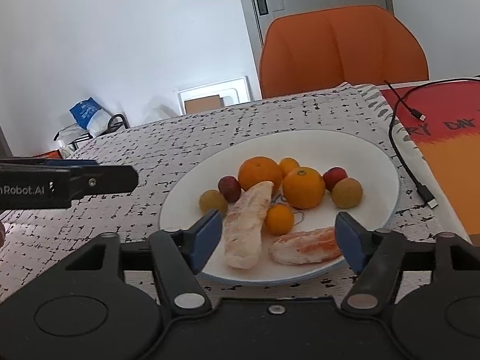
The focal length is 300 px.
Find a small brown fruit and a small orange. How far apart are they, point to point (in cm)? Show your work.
Small brown fruit: pixel (348, 191), depth ≈ 23.9 cm
Small orange: pixel (304, 185), depth ≈ 24.8 cm
Offset in the image plane ≈ 3.6 cm
Depth offset = 24.8 - 23.9 = 0.9 cm
Straight-line distance = sqrt(offset in the image plane^2 + depth offset^2) = sqrt(3.6^2 + 0.9^2) = 3.7 cm
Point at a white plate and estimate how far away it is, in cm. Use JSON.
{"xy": [320, 150], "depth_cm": 30.8}
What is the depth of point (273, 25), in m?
0.779
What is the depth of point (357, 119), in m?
0.415
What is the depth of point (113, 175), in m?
0.158
